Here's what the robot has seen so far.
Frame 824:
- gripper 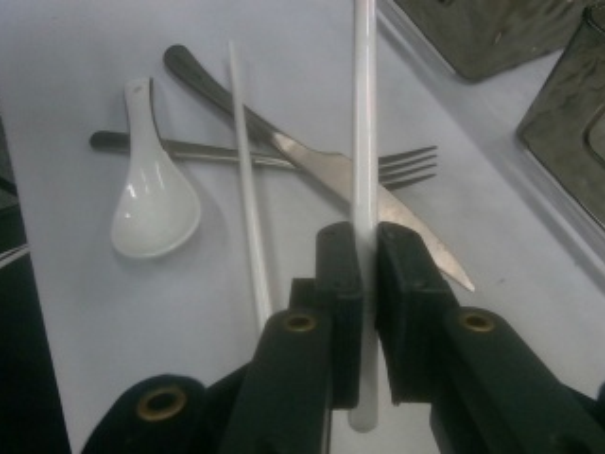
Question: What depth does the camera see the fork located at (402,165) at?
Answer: ~21.9cm

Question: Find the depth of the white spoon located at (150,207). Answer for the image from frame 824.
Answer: ~20.7cm

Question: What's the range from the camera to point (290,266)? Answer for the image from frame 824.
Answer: ~20.2cm

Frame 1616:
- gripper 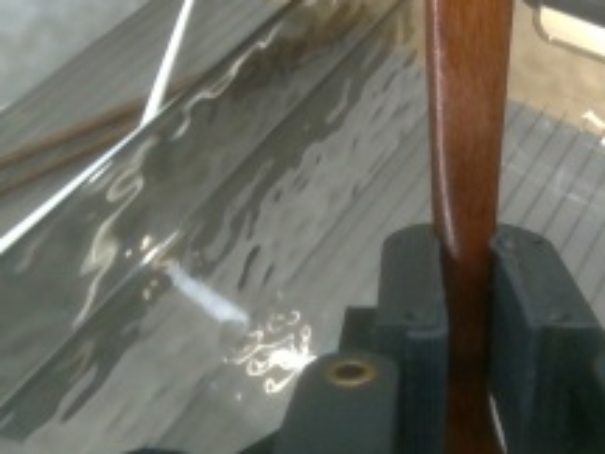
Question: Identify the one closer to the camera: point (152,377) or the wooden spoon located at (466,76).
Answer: the wooden spoon located at (466,76)

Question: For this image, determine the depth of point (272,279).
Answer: ~24.5cm

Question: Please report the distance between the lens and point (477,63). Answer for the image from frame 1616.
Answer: ~8.0cm

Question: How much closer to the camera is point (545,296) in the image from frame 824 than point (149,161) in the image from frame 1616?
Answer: 3.2cm

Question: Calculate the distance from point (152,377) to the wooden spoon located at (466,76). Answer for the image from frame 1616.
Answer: ~16.1cm

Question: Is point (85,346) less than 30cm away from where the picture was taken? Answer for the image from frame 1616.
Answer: yes

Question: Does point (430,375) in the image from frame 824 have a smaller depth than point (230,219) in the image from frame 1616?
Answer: yes

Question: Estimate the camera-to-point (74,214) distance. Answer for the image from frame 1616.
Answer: ~20.6cm

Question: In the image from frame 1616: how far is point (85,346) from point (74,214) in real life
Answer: ~4.8cm

